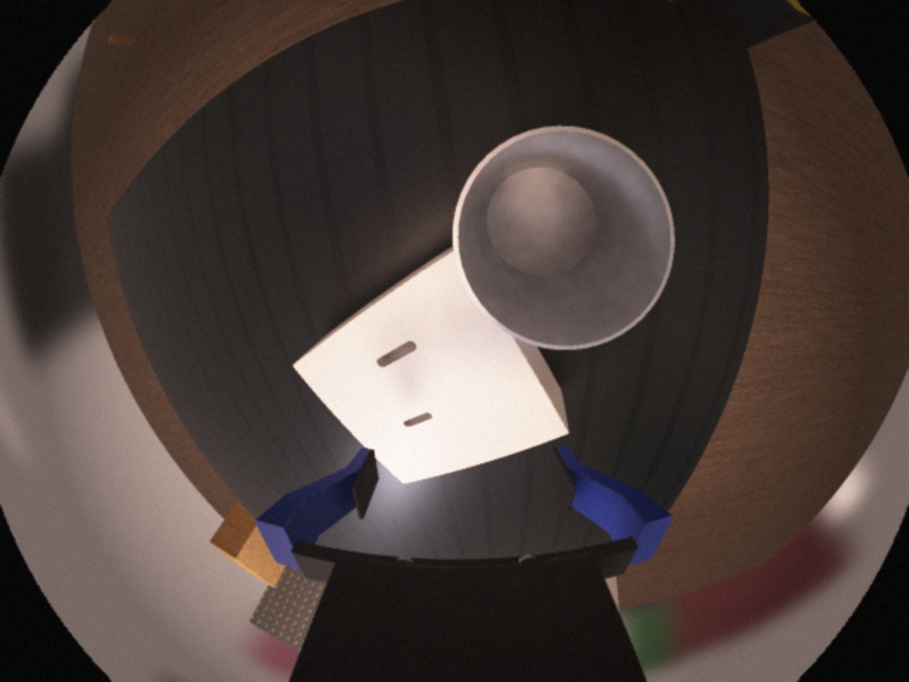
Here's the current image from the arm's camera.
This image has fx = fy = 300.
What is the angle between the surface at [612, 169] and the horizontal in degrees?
89°
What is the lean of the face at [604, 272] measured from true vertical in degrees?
3°
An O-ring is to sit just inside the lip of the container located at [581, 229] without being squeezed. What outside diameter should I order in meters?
0.07m
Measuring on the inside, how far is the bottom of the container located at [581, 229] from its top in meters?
0.08m
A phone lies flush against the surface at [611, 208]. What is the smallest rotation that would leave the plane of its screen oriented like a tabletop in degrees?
87°
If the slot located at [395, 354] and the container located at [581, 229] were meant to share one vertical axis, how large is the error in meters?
0.10m
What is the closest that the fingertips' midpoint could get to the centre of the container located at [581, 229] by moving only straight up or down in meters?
0.11m
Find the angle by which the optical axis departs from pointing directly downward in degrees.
29°
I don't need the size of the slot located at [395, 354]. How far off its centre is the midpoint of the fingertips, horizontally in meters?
0.06m
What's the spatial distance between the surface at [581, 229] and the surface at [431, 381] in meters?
0.12m
